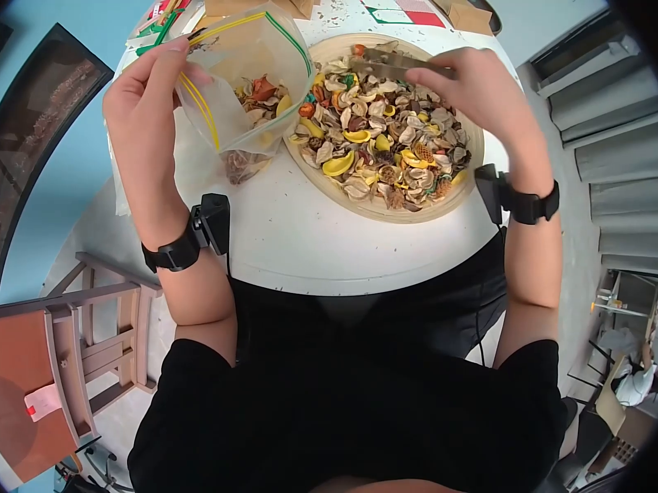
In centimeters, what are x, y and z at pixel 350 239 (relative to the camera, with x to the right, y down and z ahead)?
(2.8, -0.9, 33.1)

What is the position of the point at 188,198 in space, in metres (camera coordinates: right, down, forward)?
(-0.187, -0.066, 0.296)

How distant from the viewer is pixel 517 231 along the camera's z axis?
0.229 meters

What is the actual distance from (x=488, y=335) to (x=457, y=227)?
0.262 metres

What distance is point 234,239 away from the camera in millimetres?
314

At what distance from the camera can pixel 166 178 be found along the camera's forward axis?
0.157 m

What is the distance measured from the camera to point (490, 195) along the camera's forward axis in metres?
0.242

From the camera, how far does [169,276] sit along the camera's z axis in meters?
0.243

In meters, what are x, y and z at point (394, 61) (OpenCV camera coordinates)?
(0.098, -0.261, 0.277)

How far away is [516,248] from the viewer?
0.777 ft

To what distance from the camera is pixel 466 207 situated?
0.347 metres

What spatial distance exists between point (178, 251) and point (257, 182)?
5.75 inches

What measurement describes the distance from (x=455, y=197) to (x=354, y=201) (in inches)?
5.57

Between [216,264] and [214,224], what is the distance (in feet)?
0.240

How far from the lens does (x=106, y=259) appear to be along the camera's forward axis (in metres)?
0.811

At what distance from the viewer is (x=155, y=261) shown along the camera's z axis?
0.197 meters
